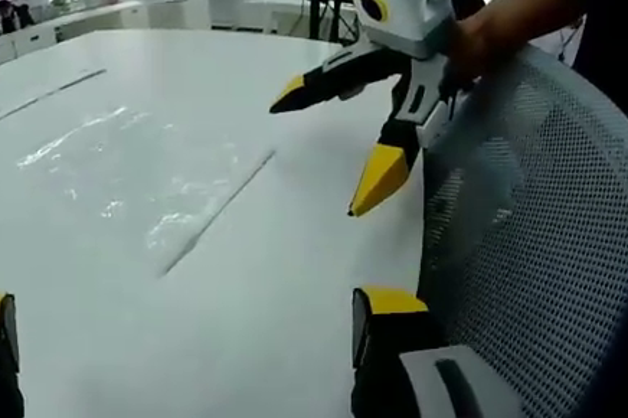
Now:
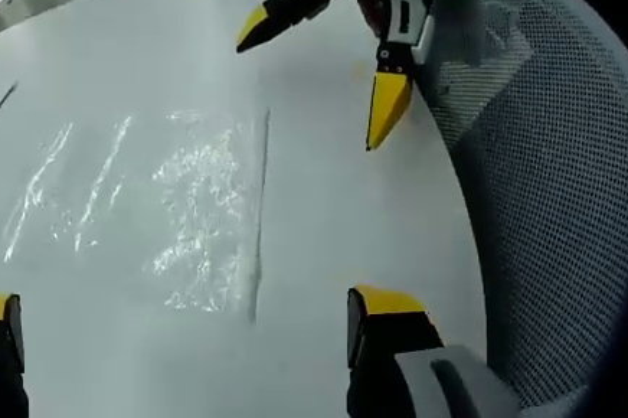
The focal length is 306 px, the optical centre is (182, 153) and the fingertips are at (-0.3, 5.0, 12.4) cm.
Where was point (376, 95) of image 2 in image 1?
[369, 164]
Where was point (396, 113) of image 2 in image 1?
[387, 186]
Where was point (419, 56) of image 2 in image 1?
[424, 137]
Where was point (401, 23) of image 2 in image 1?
[412, 104]
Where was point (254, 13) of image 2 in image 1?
[293, 80]
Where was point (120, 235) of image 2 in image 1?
[102, 197]
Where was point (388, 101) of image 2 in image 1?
[379, 171]
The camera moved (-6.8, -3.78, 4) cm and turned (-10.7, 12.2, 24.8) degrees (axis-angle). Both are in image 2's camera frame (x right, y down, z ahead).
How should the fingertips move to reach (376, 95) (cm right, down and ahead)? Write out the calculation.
In image 1: (369, 164)
Lens distortion: too large to triangulate
Estimated depth ≈ 17.0 cm
Right of the camera ≈ 12.8 cm
Down from the camera ≈ -3.8 cm
From the fingertips = (right, down, depth) − fingertips = (12.8, -3.8, 17.0) − (-0.3, 5.0, 12.4) = (13.1, -8.8, 4.6) cm
Would closing now pinch that exact spot? no
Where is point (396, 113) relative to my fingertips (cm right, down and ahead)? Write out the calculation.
In image 1: (387, 186)
Lens distortion: too large to triangulate
Estimated depth ≈ 16.6 cm
Right of the camera ≈ 14.3 cm
Down from the camera ≈ -2.7 cm
From the fingertips = (right, down, depth) − fingertips = (14.3, -2.7, 16.6) − (-0.3, 5.0, 12.4) = (14.6, -7.7, 4.2) cm
Would closing now pinch that exact spot? no
